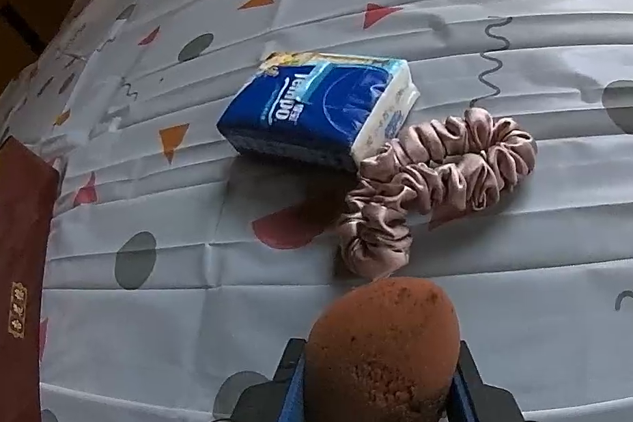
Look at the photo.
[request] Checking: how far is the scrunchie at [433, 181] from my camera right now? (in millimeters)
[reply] About 135 millimeters.
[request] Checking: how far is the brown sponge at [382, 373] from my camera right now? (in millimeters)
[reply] About 94 millimeters.
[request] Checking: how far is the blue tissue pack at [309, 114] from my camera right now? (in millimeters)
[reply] About 157 millimeters.
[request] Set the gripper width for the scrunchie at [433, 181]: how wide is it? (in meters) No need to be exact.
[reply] About 0.04 meters.
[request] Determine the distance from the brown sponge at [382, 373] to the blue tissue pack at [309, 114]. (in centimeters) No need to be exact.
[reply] About 11 centimeters.
